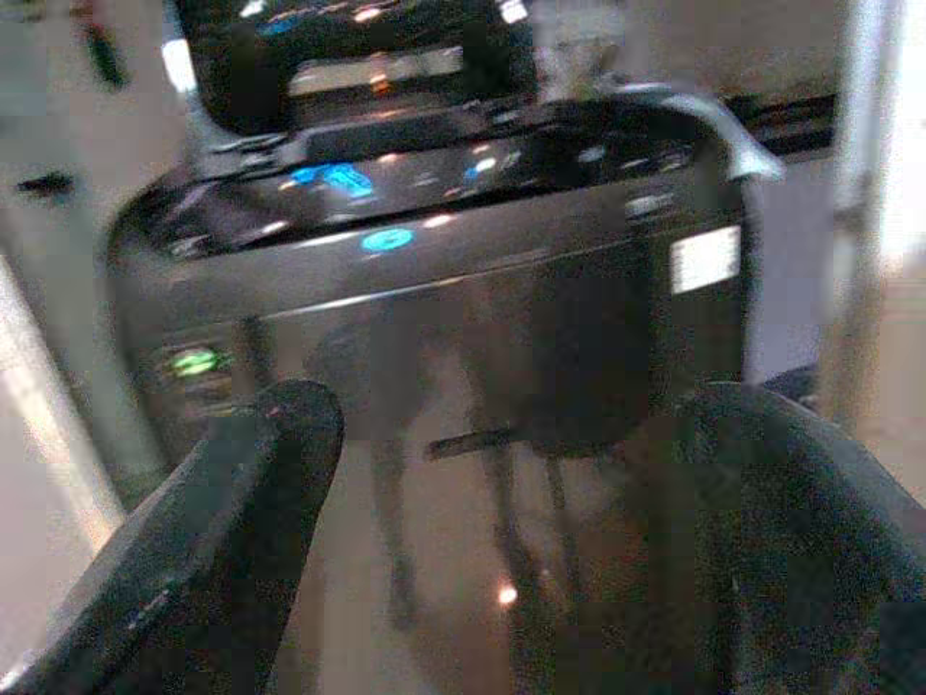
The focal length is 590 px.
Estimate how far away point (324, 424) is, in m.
0.091
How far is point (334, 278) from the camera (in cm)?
46.4
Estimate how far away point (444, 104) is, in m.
0.791
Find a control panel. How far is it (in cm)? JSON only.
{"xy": [200, 368], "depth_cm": 47.8}
